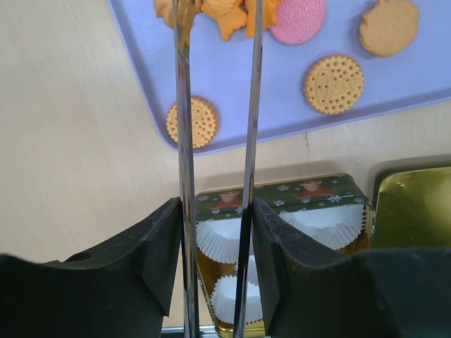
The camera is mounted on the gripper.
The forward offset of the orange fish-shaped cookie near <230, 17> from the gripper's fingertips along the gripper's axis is 13.6 centimetres.
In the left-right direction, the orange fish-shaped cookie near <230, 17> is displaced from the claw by 0.9 centimetres right.
